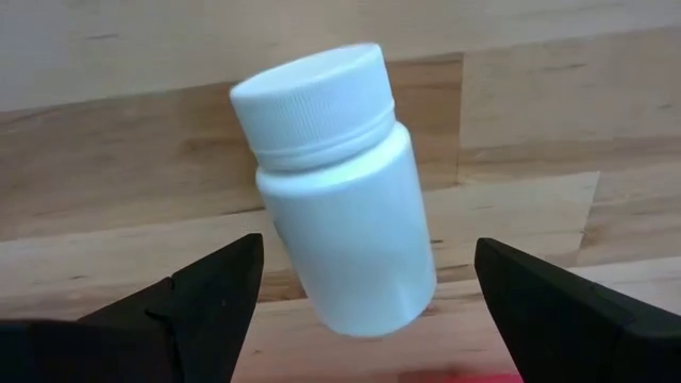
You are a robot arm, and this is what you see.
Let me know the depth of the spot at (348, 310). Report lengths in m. About 0.089 meters.
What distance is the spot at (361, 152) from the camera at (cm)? About 7.4 centimeters.
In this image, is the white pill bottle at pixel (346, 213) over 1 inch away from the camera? Yes.
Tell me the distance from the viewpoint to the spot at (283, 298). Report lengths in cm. About 14.1 centimeters.
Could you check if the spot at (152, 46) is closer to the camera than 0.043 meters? No.
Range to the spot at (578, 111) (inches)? About 4.2 inches.
